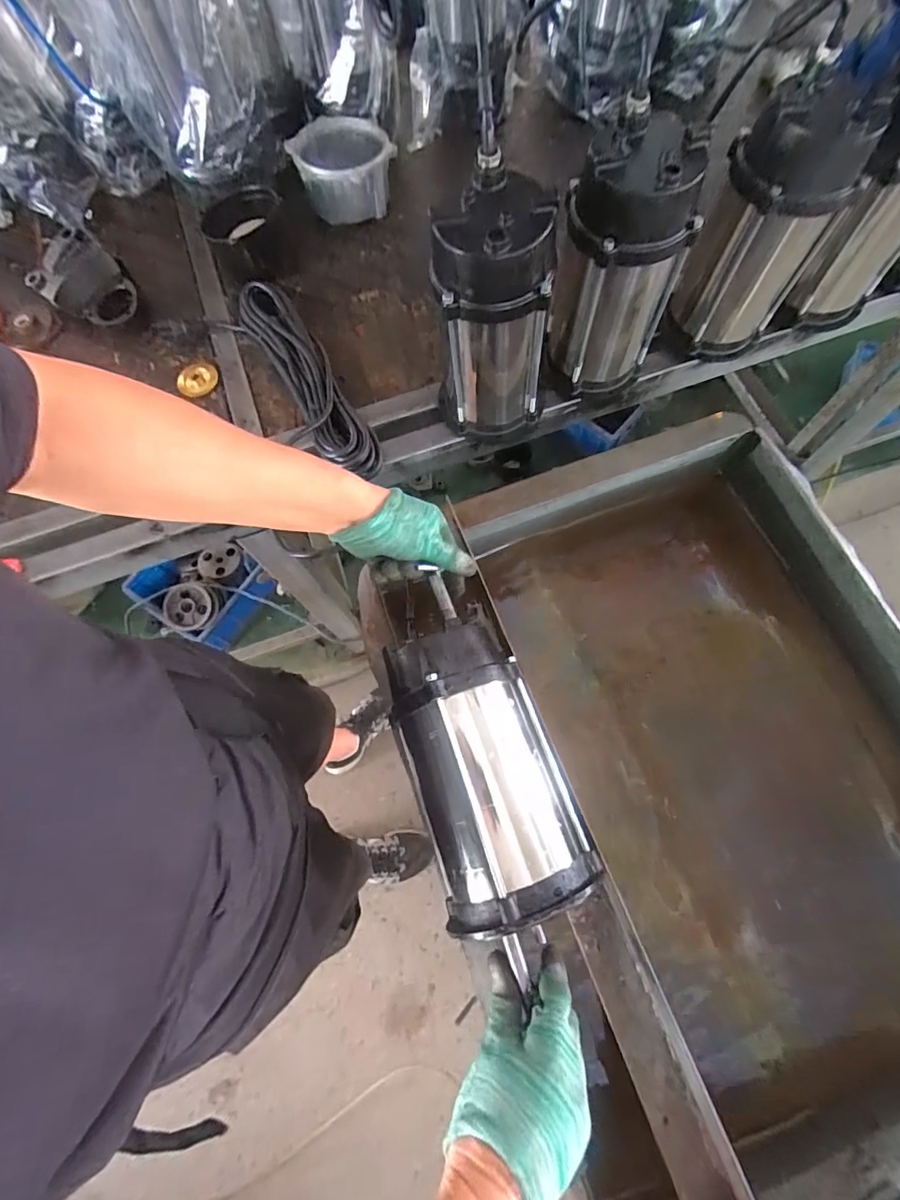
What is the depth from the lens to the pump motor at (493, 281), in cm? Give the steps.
Edge pixels: (501, 155), (490, 438)
Real size across the line of sight ≈ 32.5 cm
Size in pixels = √((501 − 490)² + (438 − 155)²) = 283 px
Focal length ≈ 490 px
Depth = focal length × real size / size in pixels = 490 × 32.5 / 283 = 56.3 cm
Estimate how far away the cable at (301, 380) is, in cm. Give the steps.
Edge pixels: (245, 284), (371, 478)
Real size across the line of sight ≈ 32.1 cm
Size in pixels = √((371 − 245)² + (478 − 284)²) = 231 px
Depth = focal length × real size / size in pixels = 490 × 32.1 / 231 = 68.1 cm
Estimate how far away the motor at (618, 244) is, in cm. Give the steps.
Edge pixels: (674, 113), (561, 380)
Real size across the line of sight ≈ 33.9 cm
Size in pixels = √((674 − 561)² + (380 − 113)²) = 290 px
Depth = focal length × real size / size in pixels = 490 × 33.9 / 290 = 57.3 cm
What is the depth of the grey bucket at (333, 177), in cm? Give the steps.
Edge pixels: (286, 152), (396, 152)
Real size across the line of sight ≈ 18.0 cm
Size in pixels = 396 − 286 = 110 px
Depth = focal length × real size / size in pixels = 490 × 18.0 / 110 = 80.2 cm
